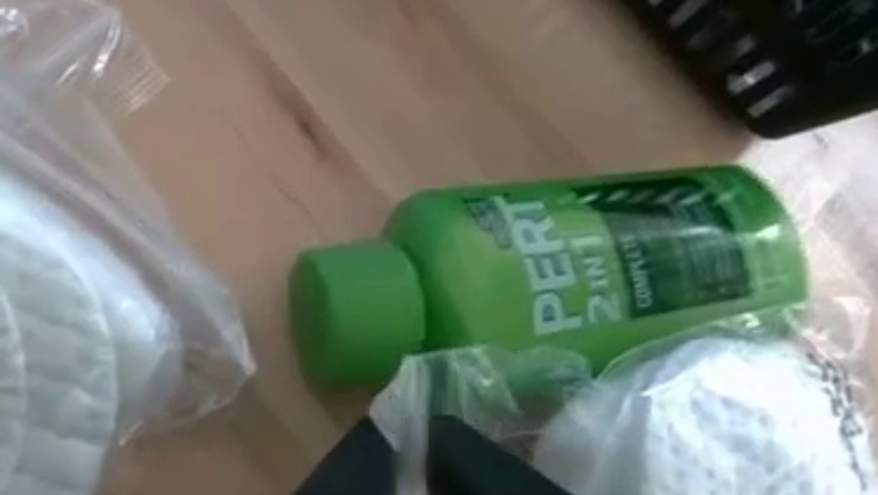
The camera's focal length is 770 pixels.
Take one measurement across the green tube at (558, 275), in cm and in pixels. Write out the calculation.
Real size ≈ 9.5 cm
Edges: (289, 298), (801, 256)
Size in pixels = sqrt((801 - 289)^2 + (298 - 256)^2) = 514 px
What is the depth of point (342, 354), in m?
0.117
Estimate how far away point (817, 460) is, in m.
0.120
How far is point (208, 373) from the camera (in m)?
0.126
